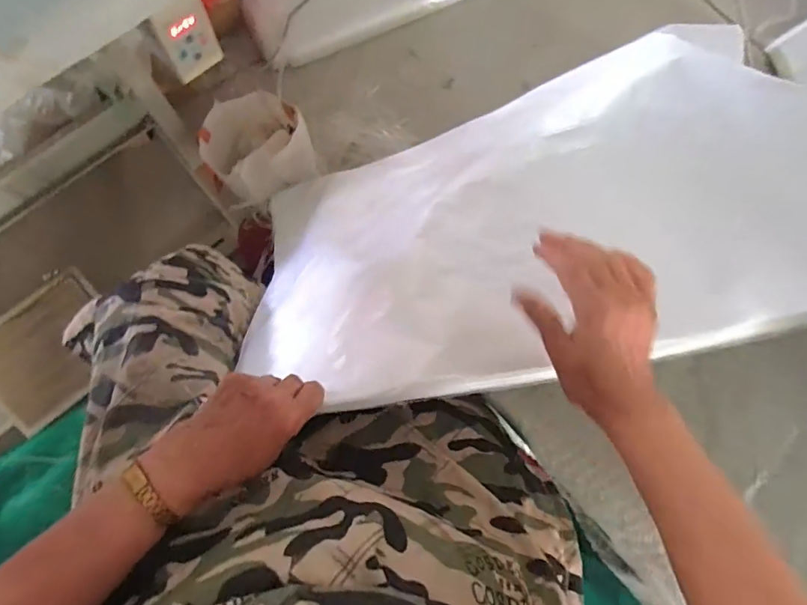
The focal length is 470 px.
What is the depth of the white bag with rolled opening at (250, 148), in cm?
89.1
